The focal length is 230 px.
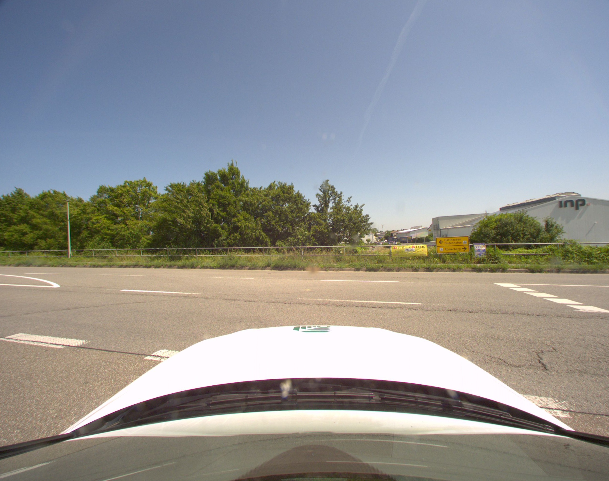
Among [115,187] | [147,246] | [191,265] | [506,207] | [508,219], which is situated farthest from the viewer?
[506,207]

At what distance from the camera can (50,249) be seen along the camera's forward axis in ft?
86.0

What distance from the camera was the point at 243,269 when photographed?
1415cm

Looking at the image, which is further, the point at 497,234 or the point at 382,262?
the point at 497,234

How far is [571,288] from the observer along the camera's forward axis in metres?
6.76

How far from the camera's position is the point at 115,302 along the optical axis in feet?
19.7

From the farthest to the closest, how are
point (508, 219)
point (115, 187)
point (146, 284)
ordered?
point (115, 187)
point (508, 219)
point (146, 284)

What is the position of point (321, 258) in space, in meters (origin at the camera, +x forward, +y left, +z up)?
(16.03, -0.86, -1.37)

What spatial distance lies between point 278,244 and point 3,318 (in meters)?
14.8

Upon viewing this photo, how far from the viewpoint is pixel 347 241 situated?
19.6 meters

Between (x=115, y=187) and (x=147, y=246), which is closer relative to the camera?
(x=147, y=246)

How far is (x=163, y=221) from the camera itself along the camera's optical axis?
2112 centimetres

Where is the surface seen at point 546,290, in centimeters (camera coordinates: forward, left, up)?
(657, -686, -145)

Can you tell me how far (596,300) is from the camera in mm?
5402

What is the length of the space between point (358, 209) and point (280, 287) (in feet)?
44.2

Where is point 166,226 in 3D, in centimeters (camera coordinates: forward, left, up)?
(2042, 1271, 114)

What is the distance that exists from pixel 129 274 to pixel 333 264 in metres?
10.9

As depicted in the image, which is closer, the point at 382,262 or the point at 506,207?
the point at 382,262

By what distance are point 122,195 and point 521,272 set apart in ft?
113

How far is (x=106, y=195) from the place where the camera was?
26.5 metres

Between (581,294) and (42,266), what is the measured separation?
1277 inches

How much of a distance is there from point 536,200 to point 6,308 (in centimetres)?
6575

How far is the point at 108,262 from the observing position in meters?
21.1
